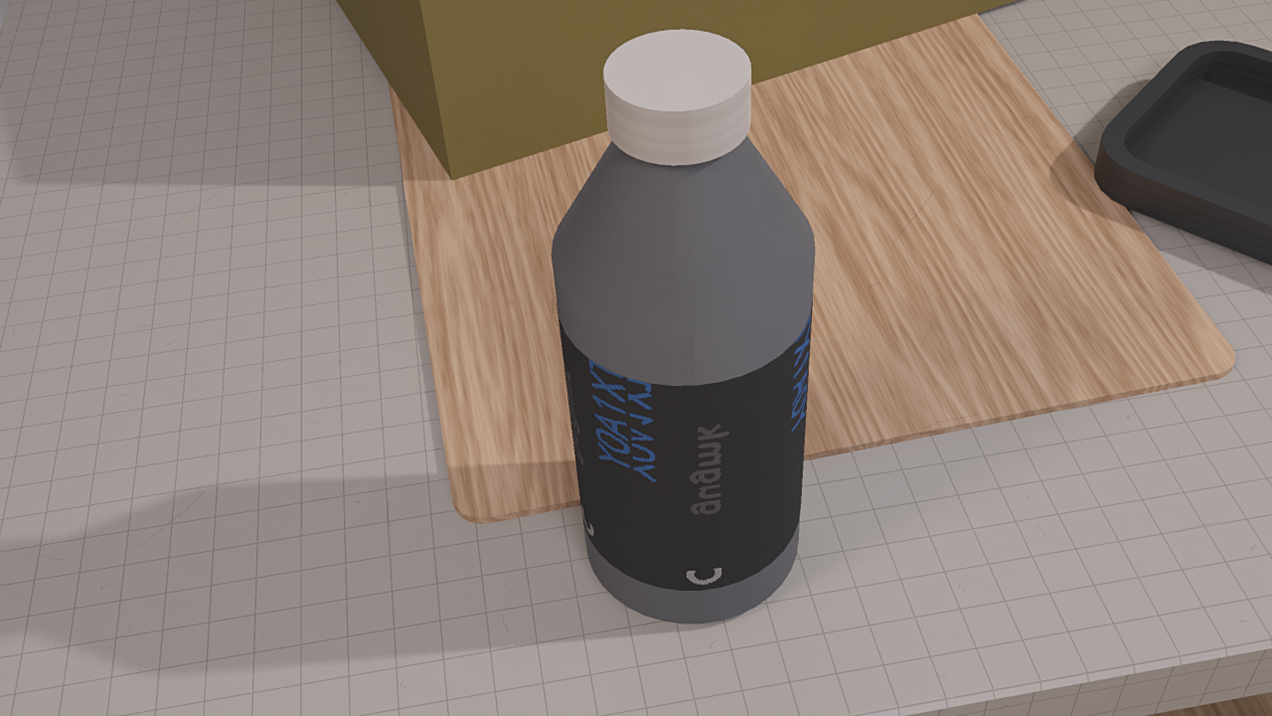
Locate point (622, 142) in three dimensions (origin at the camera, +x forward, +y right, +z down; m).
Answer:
(0.279, -0.003, -0.044)

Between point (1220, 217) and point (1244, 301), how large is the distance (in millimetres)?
30

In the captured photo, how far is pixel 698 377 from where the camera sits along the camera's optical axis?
29.8 centimetres

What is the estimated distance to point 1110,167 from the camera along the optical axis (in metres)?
0.476

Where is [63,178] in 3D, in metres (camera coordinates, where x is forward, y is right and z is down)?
(0.525, -0.219, -0.069)

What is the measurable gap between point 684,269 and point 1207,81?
0.329m

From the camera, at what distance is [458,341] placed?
446mm

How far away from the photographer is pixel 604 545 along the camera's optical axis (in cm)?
35.7

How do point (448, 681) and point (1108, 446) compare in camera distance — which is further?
point (1108, 446)

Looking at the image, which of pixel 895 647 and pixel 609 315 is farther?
pixel 895 647

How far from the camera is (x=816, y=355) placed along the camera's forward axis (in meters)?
0.433

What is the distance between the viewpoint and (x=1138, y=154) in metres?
0.494

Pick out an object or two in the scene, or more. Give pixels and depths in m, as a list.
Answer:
- bottle [686,338]: 0.290 m

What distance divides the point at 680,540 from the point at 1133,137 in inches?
10.25

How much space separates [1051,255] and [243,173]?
0.976 feet

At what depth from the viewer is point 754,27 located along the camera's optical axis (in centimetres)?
52.5

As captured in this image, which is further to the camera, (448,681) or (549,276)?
(549,276)

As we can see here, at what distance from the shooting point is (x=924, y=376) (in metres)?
0.424
